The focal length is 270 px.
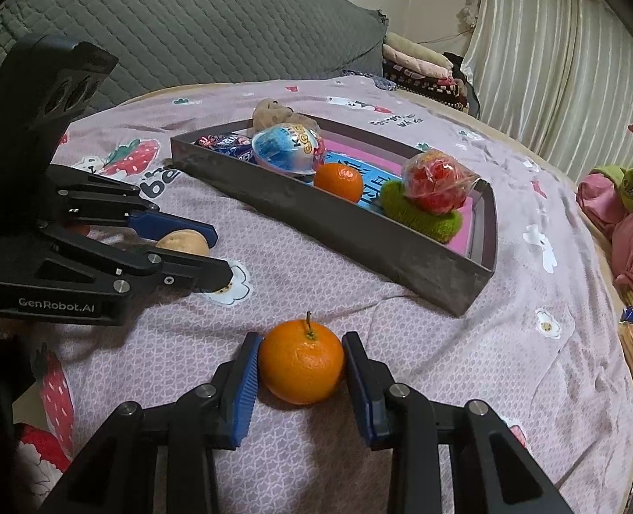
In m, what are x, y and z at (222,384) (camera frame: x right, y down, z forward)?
(-0.032, 0.043, 0.080)

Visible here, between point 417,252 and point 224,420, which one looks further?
point 417,252

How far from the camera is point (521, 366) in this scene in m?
0.124

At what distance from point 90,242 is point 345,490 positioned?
0.486 ft

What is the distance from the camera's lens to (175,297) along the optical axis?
0.136 meters

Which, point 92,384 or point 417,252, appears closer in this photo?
point 92,384

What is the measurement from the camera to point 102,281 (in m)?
0.078

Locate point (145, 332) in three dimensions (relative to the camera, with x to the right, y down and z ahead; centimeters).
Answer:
(-8.8, 3.8, 11.4)

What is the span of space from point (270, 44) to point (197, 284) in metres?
1.105

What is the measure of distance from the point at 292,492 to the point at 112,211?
0.174m

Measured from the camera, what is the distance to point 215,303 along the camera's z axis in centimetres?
14.0

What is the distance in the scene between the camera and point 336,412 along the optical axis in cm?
10.2

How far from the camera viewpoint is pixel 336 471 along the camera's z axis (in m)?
0.081

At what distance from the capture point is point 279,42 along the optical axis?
84.0 centimetres

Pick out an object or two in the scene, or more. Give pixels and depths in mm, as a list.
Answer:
- walnut [184,242]: 140 mm

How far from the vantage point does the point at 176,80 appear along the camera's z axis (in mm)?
616

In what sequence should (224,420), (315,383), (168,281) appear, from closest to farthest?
(224,420) < (315,383) < (168,281)

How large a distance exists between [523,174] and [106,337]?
0.778 m
